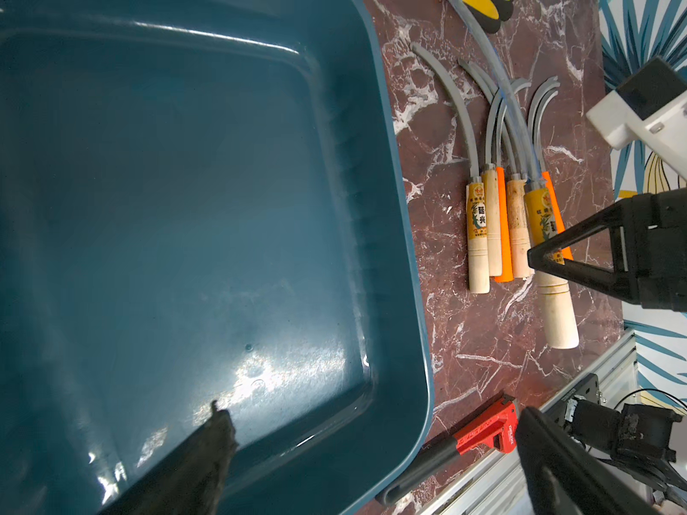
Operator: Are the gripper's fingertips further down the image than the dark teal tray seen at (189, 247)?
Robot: yes
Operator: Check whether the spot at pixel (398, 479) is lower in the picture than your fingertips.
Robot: yes
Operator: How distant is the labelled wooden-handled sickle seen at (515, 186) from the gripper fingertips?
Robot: 387 millimetres
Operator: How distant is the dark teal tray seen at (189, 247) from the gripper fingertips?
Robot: 182 millimetres
